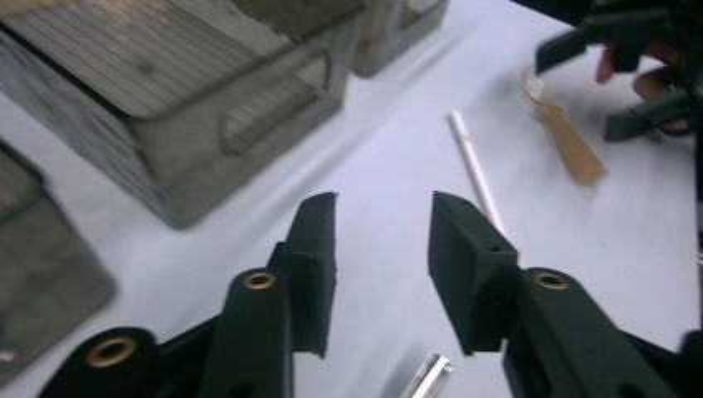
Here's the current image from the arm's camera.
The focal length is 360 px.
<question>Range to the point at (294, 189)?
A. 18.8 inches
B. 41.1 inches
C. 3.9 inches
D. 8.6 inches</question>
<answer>D.</answer>
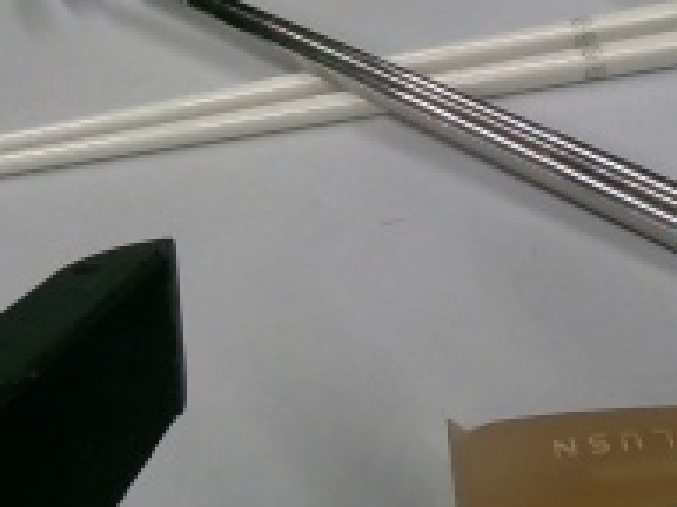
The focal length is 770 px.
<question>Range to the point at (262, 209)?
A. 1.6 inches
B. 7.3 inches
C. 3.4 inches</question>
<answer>B.</answer>
